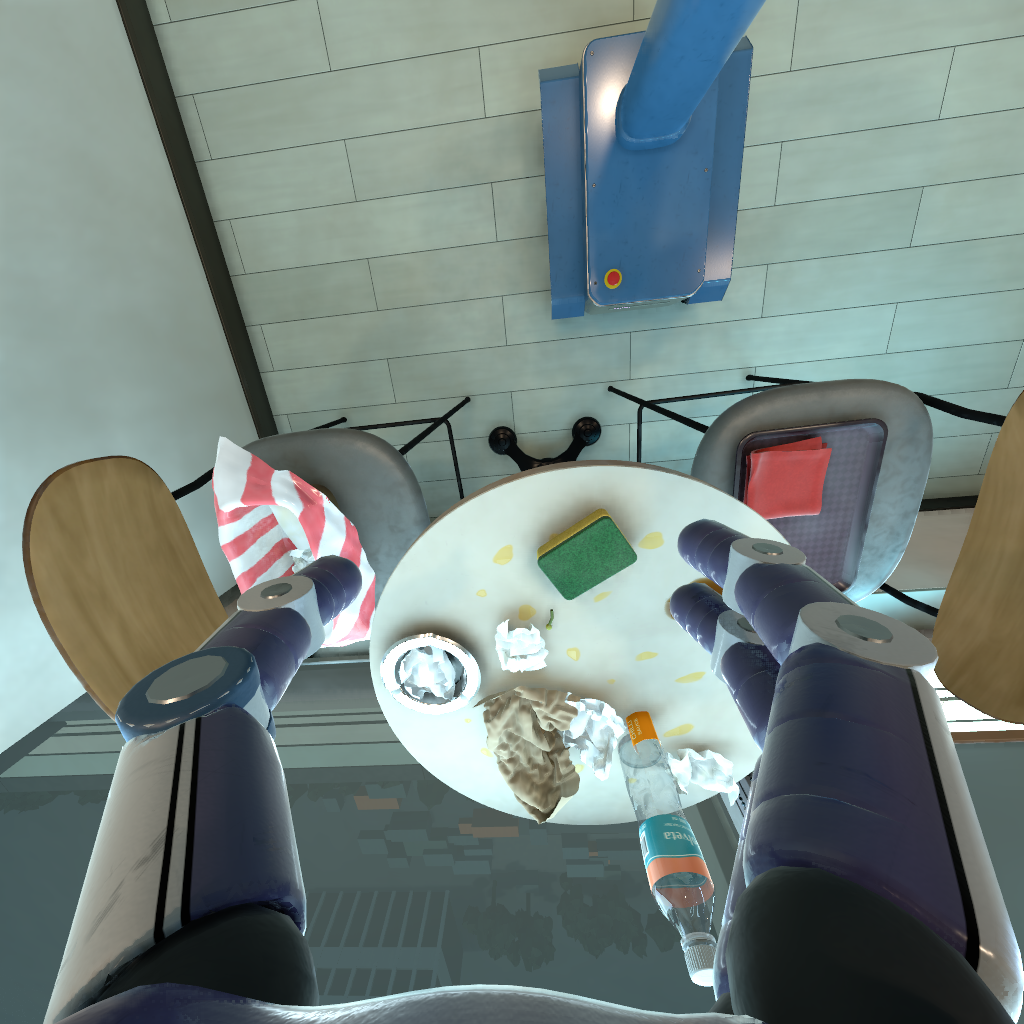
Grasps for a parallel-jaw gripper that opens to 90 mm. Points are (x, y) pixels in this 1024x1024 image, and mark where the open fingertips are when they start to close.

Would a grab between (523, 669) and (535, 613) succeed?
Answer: Yes

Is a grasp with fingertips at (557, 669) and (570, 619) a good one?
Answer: No

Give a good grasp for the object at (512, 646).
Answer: [[487, 627], [550, 633]]

